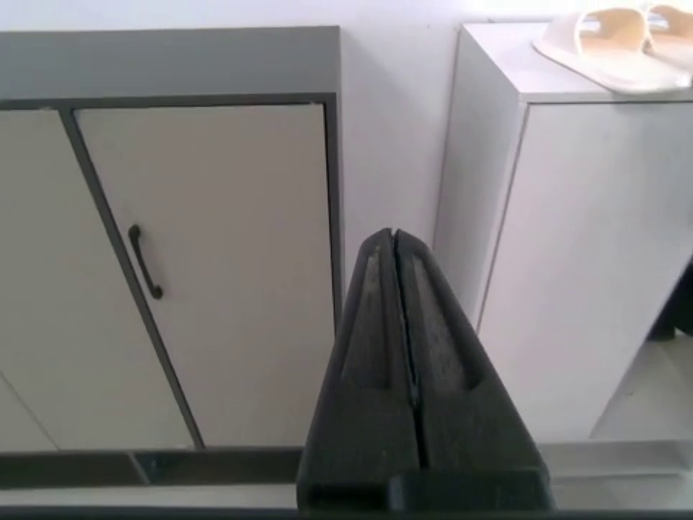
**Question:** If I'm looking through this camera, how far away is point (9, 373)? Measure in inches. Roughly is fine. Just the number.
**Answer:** 26

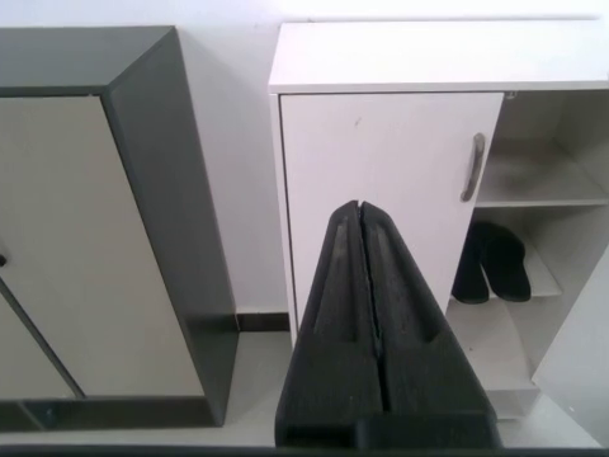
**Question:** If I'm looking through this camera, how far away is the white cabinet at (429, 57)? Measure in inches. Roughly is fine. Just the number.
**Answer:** 19

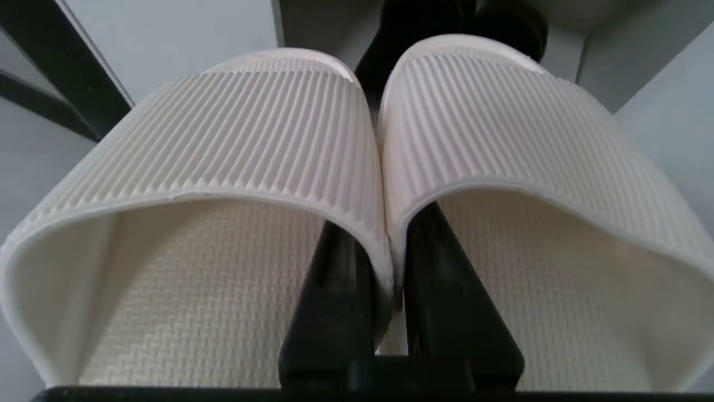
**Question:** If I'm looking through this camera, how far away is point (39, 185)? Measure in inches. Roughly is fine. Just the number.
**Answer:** 27

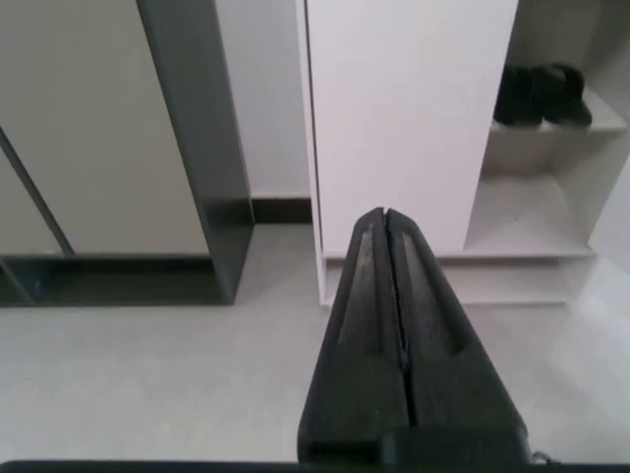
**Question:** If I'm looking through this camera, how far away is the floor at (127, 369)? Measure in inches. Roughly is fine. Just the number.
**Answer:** 29

